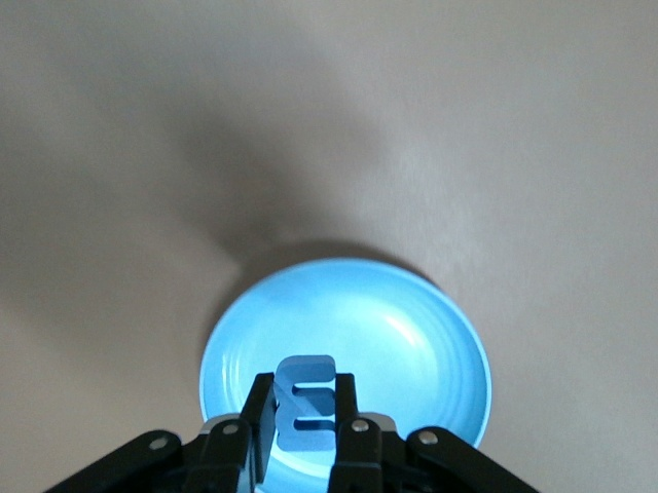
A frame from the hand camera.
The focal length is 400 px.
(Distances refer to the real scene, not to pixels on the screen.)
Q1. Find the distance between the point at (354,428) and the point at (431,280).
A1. 17.3 centimetres

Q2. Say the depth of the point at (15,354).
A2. 29.7 centimetres

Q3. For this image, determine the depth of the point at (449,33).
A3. 23.8 centimetres

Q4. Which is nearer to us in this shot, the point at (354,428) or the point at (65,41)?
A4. the point at (354,428)

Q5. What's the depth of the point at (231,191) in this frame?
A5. 26.4 centimetres

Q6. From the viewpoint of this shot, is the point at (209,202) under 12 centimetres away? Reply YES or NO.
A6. NO

